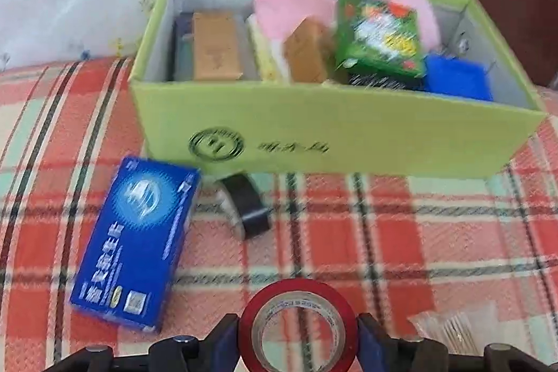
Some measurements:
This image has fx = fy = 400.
Name the wider object in real life: the blue tablet box at (124, 275) or the black tape roll at (240, 200).
[A] the black tape roll
[B] the blue tablet box
-> [B]
Thinking about the red tape roll at (308, 294), would the blue tablet box at (124, 275) need to go farther away from the camera or closer to the camera to end up in the same spot?
[A] farther
[B] closer
-> [B]
left or right: which way does the black tape roll at (240, 200) go to reach the blue tablet box at (124, 275)?
[A] left
[B] right
-> [A]
Which horizontal direction does the red tape roll at (308, 294) take toward the blue tablet box at (124, 275) in this image, right or left?
[A] left
[B] right
-> [A]
Is the black tape roll at (240, 200) located up or down from the red tape roll at (308, 294), as seen in the picture?
[A] up
[B] down
-> [A]
For the black tape roll at (240, 200) to reach the green cardboard box at (243, 125), which vertical direction in the image does it need to move?
[A] up
[B] down
-> [A]
Is the green cardboard box at (243, 125) located up or down from the blue tablet box at (124, 275), as seen in the picture?
[A] up
[B] down
-> [A]
